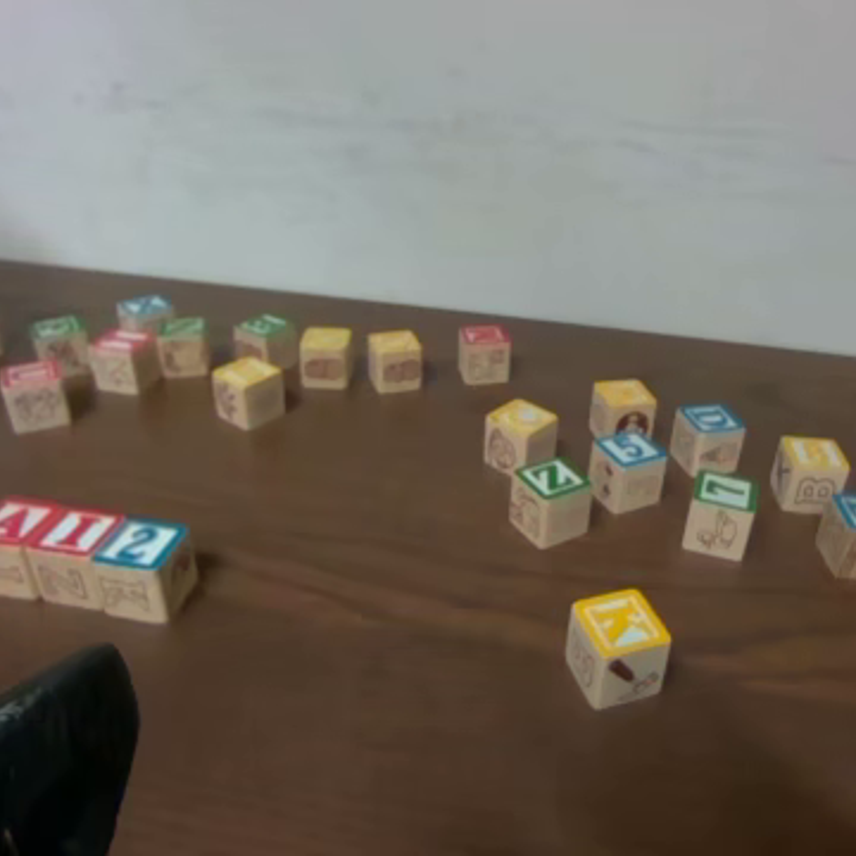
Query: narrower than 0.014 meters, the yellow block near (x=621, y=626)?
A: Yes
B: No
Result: B
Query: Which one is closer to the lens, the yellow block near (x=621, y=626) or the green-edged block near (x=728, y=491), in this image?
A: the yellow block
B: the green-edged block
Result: A
